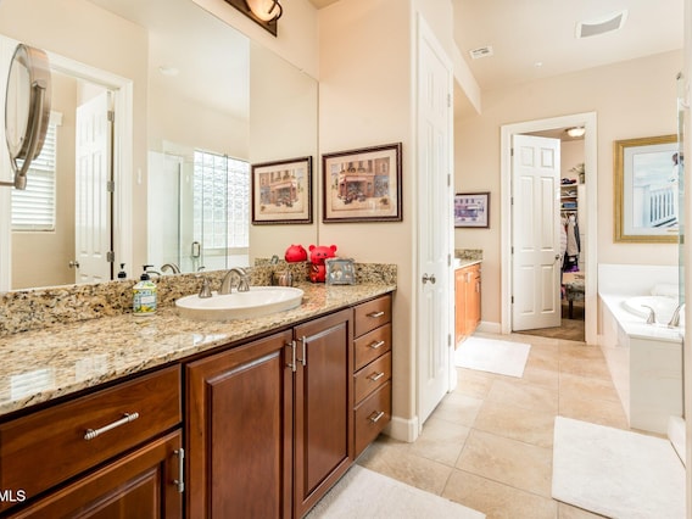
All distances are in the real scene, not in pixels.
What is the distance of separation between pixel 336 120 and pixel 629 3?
8.17ft

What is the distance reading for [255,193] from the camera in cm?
208

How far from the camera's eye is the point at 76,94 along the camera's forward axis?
1193 mm

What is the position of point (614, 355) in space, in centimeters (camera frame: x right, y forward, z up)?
(208, 292, -74)

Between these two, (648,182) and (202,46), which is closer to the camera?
(202,46)

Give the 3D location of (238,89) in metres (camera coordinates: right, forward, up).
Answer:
(-0.58, 1.91, 0.91)

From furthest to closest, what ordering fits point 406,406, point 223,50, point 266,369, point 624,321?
point 624,321 → point 406,406 → point 223,50 → point 266,369

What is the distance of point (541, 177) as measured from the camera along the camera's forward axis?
452 cm

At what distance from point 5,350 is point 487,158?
4.64m

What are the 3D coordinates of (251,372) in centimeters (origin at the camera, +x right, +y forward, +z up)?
(-30, 114, -36)

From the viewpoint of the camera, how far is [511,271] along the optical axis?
4382 mm

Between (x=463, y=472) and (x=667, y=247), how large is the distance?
335 cm

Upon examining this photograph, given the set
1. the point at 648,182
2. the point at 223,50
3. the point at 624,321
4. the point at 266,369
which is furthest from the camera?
the point at 648,182

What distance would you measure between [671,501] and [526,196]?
11.1ft

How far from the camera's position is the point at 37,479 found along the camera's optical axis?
650mm

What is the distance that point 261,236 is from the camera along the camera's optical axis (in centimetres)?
212

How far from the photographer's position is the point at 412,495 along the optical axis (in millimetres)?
1647

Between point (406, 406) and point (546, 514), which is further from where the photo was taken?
point (406, 406)

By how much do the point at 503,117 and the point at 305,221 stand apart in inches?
128

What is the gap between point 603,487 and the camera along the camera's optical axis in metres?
1.74

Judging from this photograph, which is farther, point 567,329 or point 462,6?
point 567,329

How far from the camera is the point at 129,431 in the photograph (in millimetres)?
802

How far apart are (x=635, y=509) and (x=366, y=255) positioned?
5.49 feet
